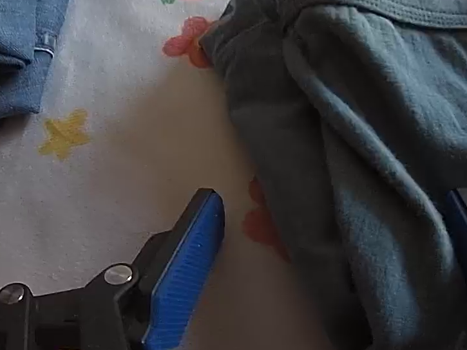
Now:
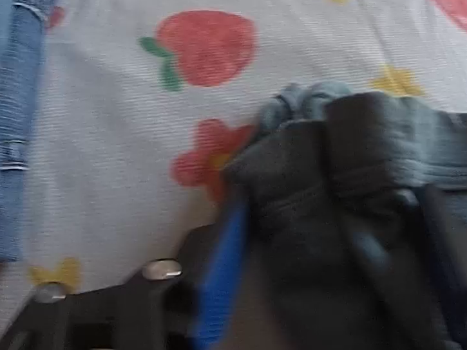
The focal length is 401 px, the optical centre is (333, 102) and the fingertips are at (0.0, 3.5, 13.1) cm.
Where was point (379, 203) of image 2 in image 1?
[303, 22]
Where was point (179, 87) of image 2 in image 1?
[173, 1]
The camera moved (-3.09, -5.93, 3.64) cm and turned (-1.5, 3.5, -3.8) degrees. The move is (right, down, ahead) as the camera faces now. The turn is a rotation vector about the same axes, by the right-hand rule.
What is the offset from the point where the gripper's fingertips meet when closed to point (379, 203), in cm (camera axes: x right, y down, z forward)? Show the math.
In image 1: (303, 22)
Lens distortion: small
Without the rotation = (303, 22) rotated by (1.5, -3.5, 3.8) degrees = (284, 8)
Parallax in y = 8 - 203 = -195 px
Pixels from centre = 8 - 102 = -94 px
Depth = (focal length * move down - pixels from centre * move ahead) / parallax = (401 * (-5.93) - (-94) * 3.64) / (-195) = (-2377.93 - (-342.16)) / (-195) = -2035.77 / (-195) = 10.4 cm
Right of the camera = (x - centre x) * depth / focal length = (379 - 333) * 10.4 / 401 = 1.2 cm
Down from the camera = (y - centre y) * depth / focal length = (203 - 102) * 10.4 / 401 = 2.6 cm
Offset = (right, down, depth) - fingertips = (1.2, 2.6, 10.4) - (0.0, 3.5, 13.1) = (1.2, -0.9, -2.7) cm
Would closing now pinch that exact spot? maybe
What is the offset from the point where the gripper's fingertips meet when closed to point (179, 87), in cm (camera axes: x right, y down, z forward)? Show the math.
In image 1: (173, 1)
Lens distortion: too large to triangulate
Depth by eye: about 15.6 cm
Right of the camera: about -6.3 cm
Down from the camera: about -0.6 cm
Offset = (right, down, depth) - fingertips = (-6.3, -0.6, 15.6) - (0.0, 3.5, 13.1) = (-6.3, -4.1, 2.5) cm
Would closing now pinch that exact spot? no
